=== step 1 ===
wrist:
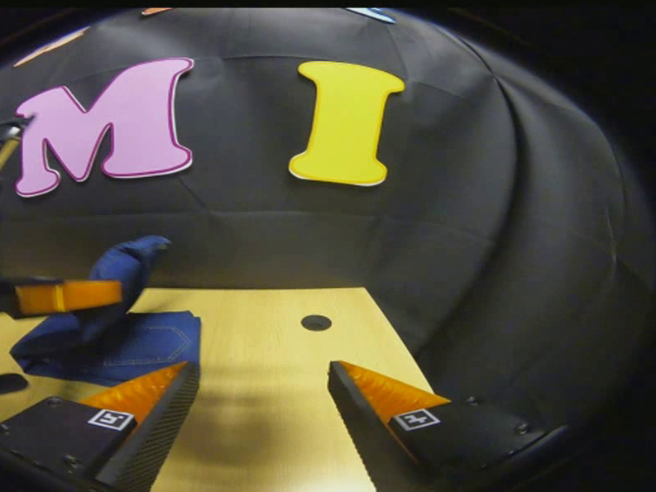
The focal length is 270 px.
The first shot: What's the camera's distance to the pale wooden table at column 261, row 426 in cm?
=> around 24.3 cm
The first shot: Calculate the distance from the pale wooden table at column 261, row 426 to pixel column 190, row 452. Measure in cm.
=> around 9.9 cm
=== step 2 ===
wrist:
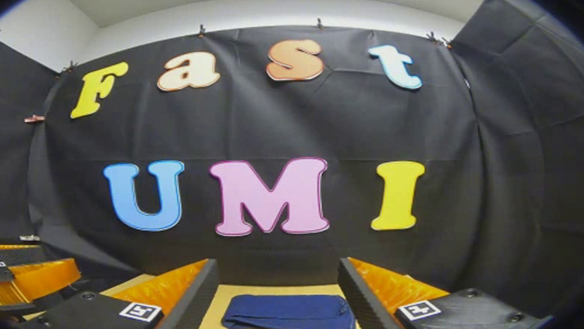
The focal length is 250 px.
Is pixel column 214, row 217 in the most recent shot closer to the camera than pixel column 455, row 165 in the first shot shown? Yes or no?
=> no
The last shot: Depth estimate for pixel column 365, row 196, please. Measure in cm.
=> around 71.7 cm
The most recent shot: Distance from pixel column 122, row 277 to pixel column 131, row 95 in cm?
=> around 80.3 cm
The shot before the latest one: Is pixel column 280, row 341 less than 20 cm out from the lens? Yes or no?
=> no
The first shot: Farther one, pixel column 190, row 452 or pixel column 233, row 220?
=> pixel column 233, row 220
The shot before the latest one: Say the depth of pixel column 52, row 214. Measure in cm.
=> around 29.3 cm
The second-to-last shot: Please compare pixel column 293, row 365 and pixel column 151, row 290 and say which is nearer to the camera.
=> pixel column 293, row 365
